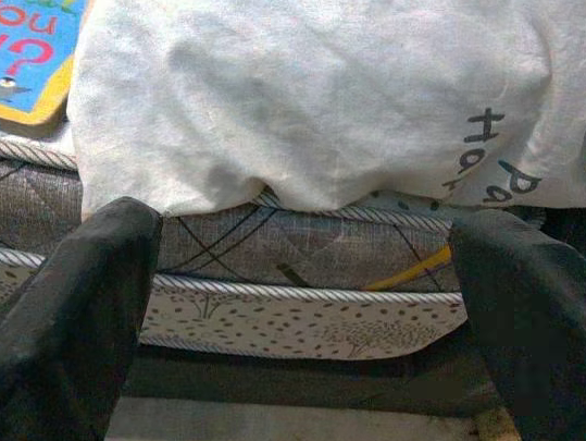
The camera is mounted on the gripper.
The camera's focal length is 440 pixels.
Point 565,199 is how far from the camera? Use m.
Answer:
Roughly 0.260 m.
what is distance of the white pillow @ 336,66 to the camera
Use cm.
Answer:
Close to 20.2 cm.
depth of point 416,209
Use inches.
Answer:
That's 11.0 in.
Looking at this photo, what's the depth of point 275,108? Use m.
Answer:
Approximately 0.212 m.
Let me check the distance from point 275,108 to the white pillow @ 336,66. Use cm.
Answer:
Straight line: 3.5 cm.
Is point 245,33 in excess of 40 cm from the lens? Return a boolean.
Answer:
false
